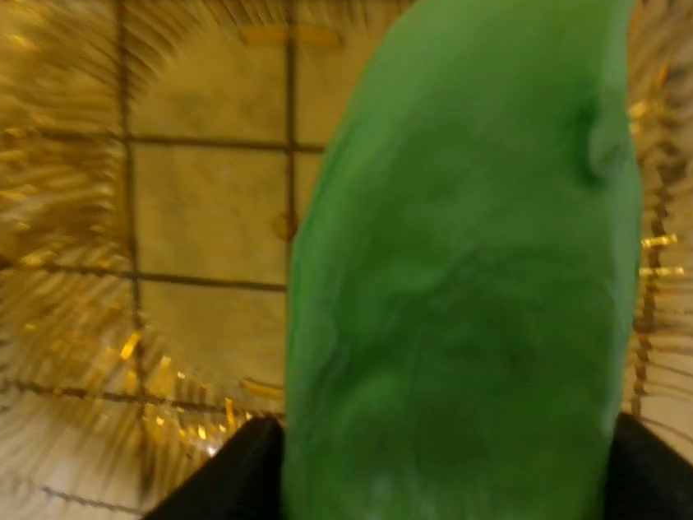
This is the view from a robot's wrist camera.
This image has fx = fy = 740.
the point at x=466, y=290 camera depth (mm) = 87
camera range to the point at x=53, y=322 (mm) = 231
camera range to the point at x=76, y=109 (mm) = 213
